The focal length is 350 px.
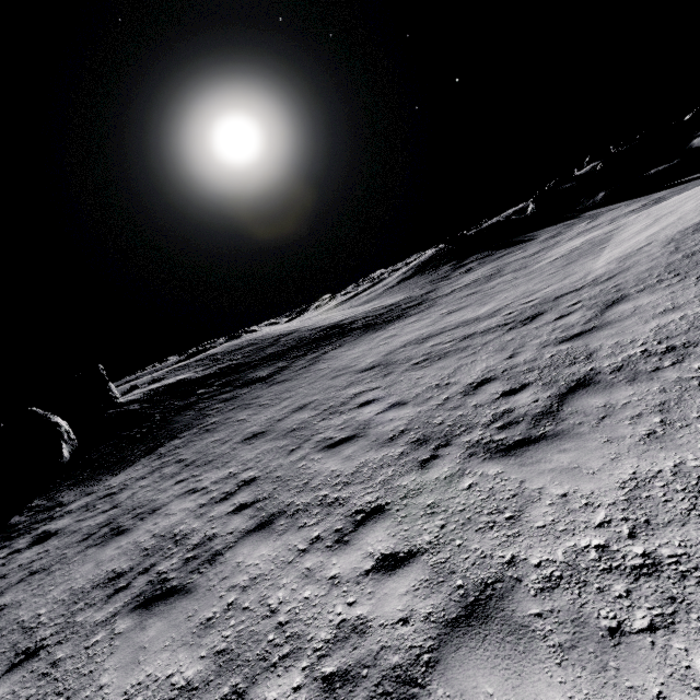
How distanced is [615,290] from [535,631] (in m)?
9.39

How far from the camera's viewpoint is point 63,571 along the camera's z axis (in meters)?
7.80

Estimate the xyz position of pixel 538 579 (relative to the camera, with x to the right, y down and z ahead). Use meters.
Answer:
(1.64, 2.00, 3.05)

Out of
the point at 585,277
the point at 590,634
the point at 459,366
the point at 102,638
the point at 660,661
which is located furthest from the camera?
the point at 585,277

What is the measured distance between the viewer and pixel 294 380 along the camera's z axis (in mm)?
16172

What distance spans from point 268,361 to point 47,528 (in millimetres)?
12661

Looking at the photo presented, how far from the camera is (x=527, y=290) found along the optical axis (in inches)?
547

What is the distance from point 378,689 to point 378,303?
1059 inches

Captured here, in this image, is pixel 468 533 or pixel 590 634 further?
pixel 468 533

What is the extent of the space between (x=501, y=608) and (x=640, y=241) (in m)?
14.1

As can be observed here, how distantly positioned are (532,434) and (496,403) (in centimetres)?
148

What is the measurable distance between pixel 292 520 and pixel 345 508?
1005 mm

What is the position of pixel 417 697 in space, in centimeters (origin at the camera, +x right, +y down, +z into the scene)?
(50, 260, 262)

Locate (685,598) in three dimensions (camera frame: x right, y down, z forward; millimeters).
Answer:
(2340, 1737, 2443)

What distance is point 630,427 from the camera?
4.34 meters

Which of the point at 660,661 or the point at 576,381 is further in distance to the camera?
the point at 576,381

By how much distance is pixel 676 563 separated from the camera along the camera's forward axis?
2674mm

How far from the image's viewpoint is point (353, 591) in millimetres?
3863

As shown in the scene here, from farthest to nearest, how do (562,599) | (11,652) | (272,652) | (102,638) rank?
(11,652) → (102,638) → (272,652) → (562,599)

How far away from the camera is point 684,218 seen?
38.4 feet

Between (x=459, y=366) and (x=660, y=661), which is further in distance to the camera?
(x=459, y=366)

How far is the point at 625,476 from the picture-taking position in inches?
144

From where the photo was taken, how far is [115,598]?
5.91 metres
